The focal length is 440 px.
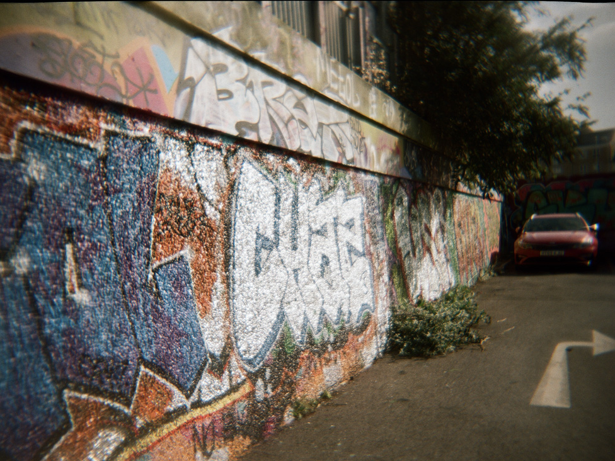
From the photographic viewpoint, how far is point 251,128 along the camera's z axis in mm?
2989

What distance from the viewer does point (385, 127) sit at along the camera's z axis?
18.2 ft

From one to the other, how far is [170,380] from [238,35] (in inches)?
84.9

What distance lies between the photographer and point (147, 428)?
2139mm

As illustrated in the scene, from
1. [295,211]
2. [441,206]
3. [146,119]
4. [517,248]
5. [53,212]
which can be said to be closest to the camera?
[53,212]

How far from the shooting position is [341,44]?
5.91 m

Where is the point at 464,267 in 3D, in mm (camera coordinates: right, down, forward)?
(3276, 785, 9208)

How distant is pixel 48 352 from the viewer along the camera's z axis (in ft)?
5.68

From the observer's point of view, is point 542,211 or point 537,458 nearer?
point 537,458

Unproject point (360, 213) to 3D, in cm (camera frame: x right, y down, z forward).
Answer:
(56, -18, 464)

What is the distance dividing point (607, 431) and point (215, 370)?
262 cm

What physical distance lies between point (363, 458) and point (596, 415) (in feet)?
5.90

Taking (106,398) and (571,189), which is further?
(571,189)

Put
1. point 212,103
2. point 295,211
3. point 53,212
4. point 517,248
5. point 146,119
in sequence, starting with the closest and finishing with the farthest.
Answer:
point 53,212 → point 146,119 → point 212,103 → point 295,211 → point 517,248

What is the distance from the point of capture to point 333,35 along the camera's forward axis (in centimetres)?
569

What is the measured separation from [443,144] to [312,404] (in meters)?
5.71

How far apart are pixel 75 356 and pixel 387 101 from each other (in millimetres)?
4753

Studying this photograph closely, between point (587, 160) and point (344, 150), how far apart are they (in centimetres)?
1630

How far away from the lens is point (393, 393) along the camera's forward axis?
388 centimetres

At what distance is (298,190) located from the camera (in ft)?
11.7

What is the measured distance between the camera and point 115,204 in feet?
6.76

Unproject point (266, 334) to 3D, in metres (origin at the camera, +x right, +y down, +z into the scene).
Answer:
(-0.29, 0.73, 3.10)

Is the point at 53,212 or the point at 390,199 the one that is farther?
the point at 390,199
